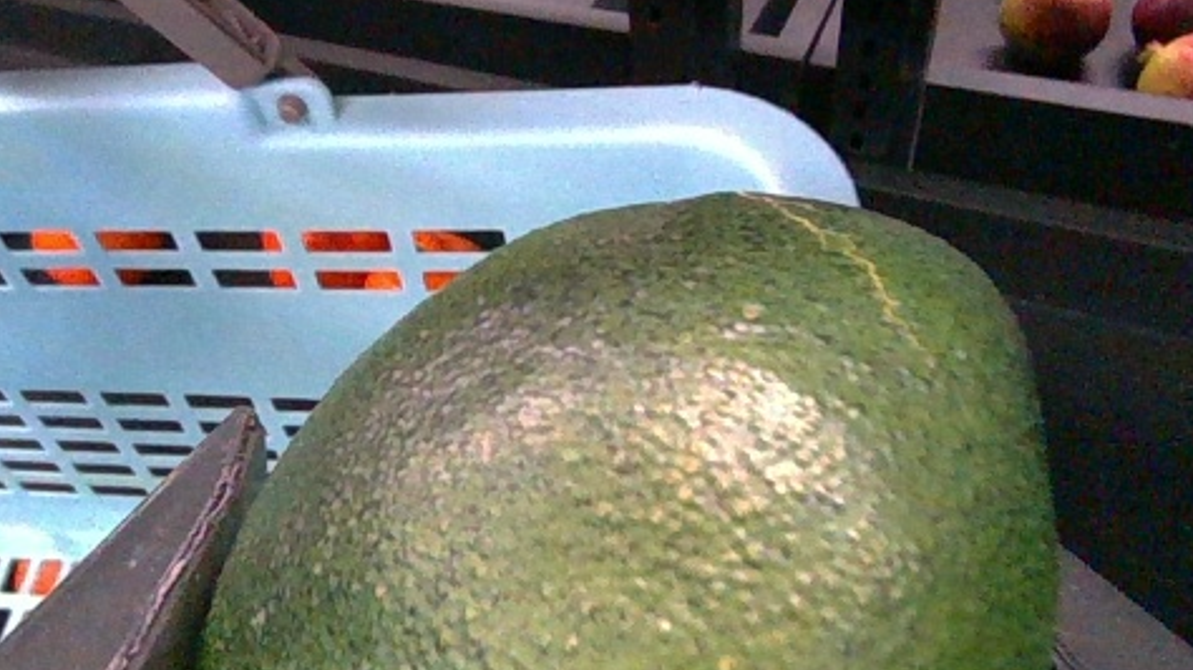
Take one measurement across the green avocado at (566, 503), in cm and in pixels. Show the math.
Actual size ≈ 5.6 cm
Endpoints: (255, 503), (1050, 503)
Apparent size = 1050 - 255 = 795 px
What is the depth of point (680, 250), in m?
0.07
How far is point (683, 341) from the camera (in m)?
0.07
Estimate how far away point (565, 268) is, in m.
0.07
